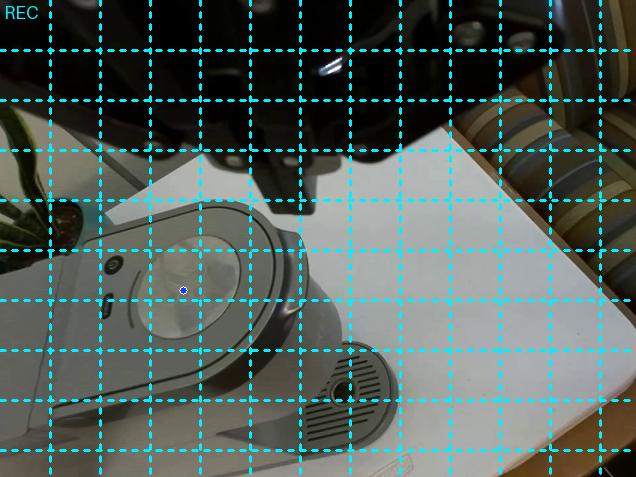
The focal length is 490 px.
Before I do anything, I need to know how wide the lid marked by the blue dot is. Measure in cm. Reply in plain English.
I'd put it at 6.1 centimetres.
